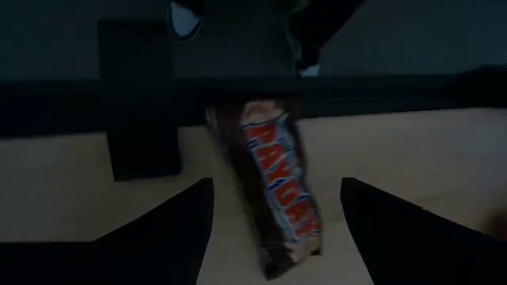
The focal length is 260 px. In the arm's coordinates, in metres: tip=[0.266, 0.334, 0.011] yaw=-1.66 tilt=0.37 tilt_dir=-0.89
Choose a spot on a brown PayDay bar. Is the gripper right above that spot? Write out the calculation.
Brown PayDay bar: pixel (276, 186)
Going straight down, the gripper lands at: (273, 182)
Offset right in the image ≈ 0.002 m
Offset up in the image ≈ -0.002 m
Image right, in the arm's axes = (cos(yaw), sin(yaw)) = (cos(-1.66), sin(-1.66)) = (-0.089, -0.996)
Image up, in the arm's axes = (-sin(yaw), cos(yaw)) = (0.996, -0.089)
Move = offset right × image right + offset up × image up = 0.002 × (-0.089, -0.996) + (-0.002) × (0.996, -0.089) = (-0.002, -0.002) m
Goal = tip + move = (0.266, 0.334) + (-0.002, -0.002) = (0.264, 0.332) m
Distance to move = √((-0.002)² + (-0.002)²) = 0.003 m
Lined up (within 0.02 m)? 0.003 < 0.02, so yes
